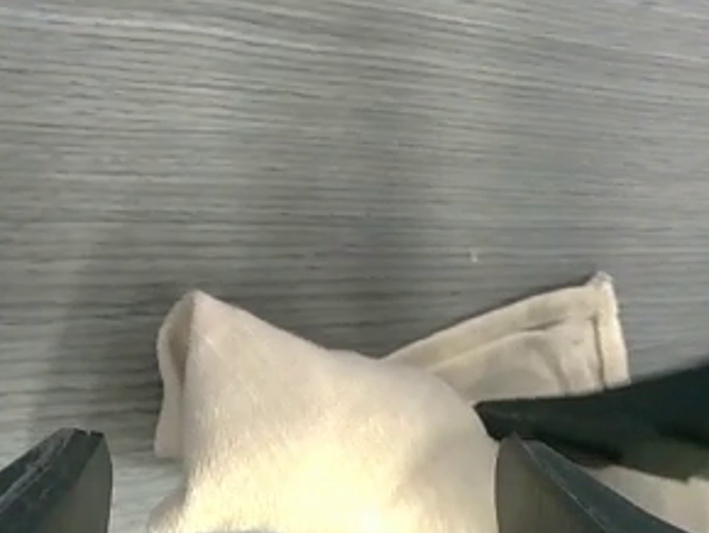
Check whether the distance from the camera to the point at (275,380) exceeds 300 millimeters.
A: Yes
B: No
B
Quick one: the point at (707,69) or the point at (485,162), which is farther out from the camera?
A: the point at (485,162)
B: the point at (707,69)
B
Estimate the distance between the camera and the point at (553,436).
A: 128 millimeters
B: 238 millimeters
C: 444 millimeters
D: 69 millimeters
B
Does the point at (531,165) fall at a range of less than 500 millimeters from the camera?
A: Yes
B: No
A
What's the distance from my viewpoint to the point at (673,218)?
A: 115 millimeters
B: 190 millimeters
C: 314 millimeters
C
In this picture, how far from the camera is the point at (216,326)?
A: 136 millimeters
B: 193 millimeters
B
